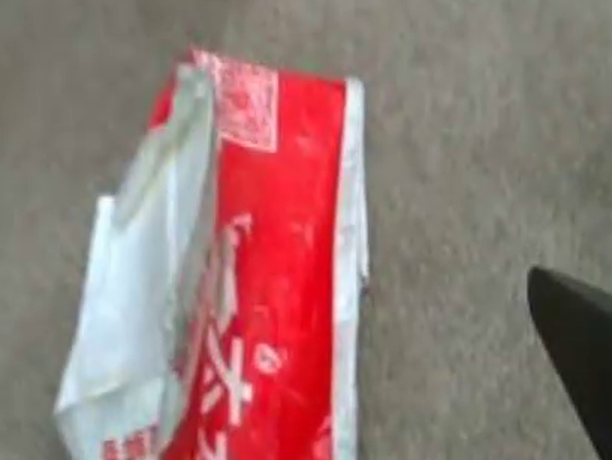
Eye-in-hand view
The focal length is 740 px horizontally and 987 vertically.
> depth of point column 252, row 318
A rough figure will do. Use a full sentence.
The image puts point column 252, row 318 at a depth of 24 cm.
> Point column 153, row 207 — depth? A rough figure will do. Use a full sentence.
Point column 153, row 207 appears at a camera distance of 24 cm.
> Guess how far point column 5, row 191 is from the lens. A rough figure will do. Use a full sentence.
From the viewpoint of this photo, point column 5, row 191 is 27 cm away.
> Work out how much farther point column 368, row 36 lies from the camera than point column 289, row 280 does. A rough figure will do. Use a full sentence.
The additional distance from the camera to point column 368, row 36, beyond point column 289, row 280, is 6 cm.
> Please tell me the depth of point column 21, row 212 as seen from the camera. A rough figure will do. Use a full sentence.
Seen from the camera, point column 21, row 212 lies at a depth of 26 cm.
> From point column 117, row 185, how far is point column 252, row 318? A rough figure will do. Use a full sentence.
Point column 252, row 318 lies at a distance from point column 117, row 185 of about 7 cm.
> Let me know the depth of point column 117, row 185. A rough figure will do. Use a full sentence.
The range from the camera to point column 117, row 185 is 27 cm.
